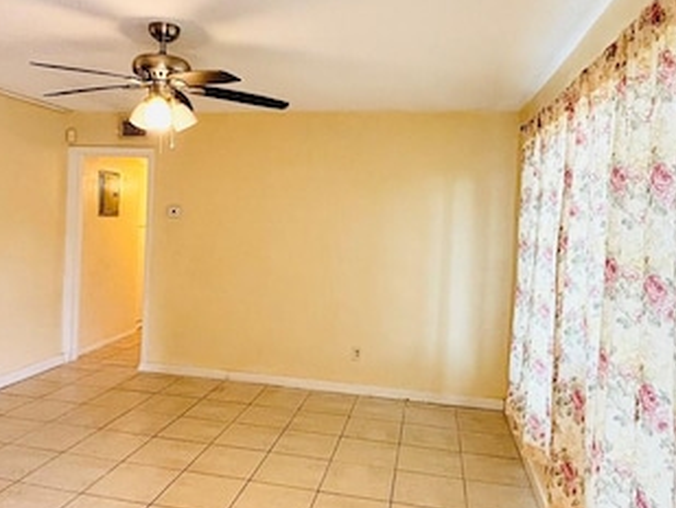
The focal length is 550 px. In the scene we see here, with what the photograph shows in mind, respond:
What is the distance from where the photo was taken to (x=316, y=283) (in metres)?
4.62

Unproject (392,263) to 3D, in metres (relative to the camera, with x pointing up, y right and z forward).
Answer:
(-0.06, 0.42, 4.50)

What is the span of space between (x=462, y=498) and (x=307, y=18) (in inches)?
99.9

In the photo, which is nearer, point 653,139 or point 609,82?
point 653,139

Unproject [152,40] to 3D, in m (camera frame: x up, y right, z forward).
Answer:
(1.09, -0.96, 2.69)

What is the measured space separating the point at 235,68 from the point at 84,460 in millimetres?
2454

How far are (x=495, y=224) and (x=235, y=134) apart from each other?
225 cm

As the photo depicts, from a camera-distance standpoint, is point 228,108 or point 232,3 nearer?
point 232,3

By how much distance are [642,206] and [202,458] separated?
2.73m

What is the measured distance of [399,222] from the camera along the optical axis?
446 cm

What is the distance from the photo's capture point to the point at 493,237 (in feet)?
14.4

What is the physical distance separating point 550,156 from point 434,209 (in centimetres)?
147

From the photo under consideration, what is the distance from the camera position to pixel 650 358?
1550 mm

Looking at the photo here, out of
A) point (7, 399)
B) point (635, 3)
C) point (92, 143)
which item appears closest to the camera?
point (635, 3)

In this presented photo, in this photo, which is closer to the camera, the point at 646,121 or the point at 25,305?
the point at 646,121

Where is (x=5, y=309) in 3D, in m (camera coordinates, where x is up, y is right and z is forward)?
(-0.43, -2.67, 4.29)

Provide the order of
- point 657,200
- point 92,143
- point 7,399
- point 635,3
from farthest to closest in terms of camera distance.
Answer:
point 92,143
point 7,399
point 635,3
point 657,200

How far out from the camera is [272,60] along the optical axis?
9.90ft

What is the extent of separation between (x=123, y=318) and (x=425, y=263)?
3.52m

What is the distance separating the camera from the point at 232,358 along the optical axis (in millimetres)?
4781

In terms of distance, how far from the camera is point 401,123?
4.41 m

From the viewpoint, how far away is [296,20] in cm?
241

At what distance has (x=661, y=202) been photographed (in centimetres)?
146
